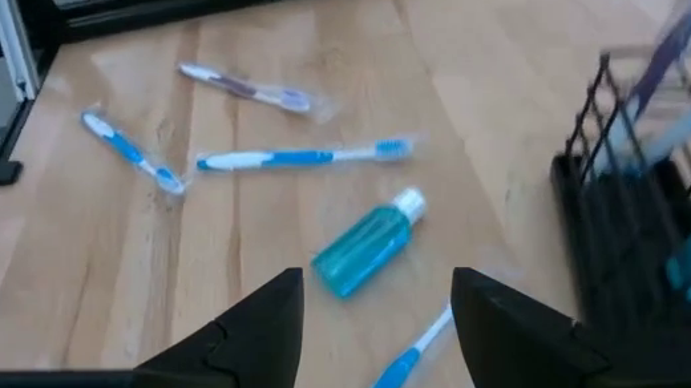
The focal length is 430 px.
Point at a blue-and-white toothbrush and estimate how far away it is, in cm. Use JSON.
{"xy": [390, 149], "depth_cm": 34.0}
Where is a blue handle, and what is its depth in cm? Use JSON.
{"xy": [397, 370], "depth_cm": 24.5}
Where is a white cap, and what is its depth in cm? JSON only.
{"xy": [409, 202], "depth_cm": 29.7}
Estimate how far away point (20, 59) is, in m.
0.469
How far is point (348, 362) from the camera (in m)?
0.256
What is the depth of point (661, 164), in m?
0.294
